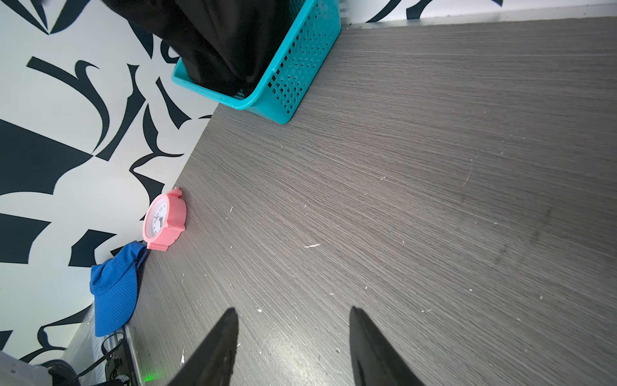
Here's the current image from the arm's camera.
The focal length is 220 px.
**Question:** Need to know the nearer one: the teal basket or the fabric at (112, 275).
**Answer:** teal basket

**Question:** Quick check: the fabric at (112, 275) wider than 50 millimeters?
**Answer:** yes

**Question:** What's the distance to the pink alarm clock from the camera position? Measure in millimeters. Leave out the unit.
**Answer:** 452

